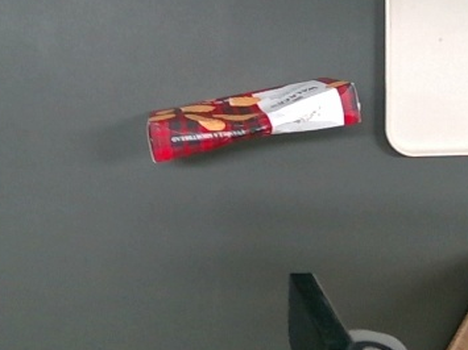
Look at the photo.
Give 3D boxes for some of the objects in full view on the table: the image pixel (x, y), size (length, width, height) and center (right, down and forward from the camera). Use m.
red snack box: [321, 103]; [0.209, 0.047, 0.111]; [0.014, -0.065, 0.554] m

